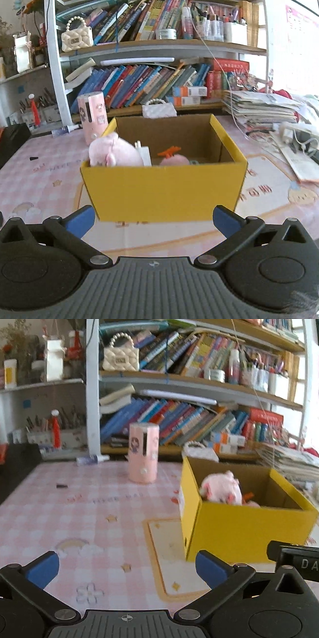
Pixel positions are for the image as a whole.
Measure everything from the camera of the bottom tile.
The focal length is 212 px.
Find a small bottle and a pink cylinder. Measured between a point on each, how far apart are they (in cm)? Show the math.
Small bottle: at (92, 459), depth: about 72.5 cm
Pink cylinder: at (144, 453), depth: about 56.2 cm
Difference in the image plane: about 17.1 cm
Depth difference = 72.5 - 56.2 = 16.3 cm
Distance = sqrt(difference in the image plane^2 + depth difference^2) = sqrt(17.1^2 + 16.3^2) = 23.6 cm
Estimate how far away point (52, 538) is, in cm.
38.6
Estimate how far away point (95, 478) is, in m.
0.64
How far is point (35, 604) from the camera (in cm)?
6.3
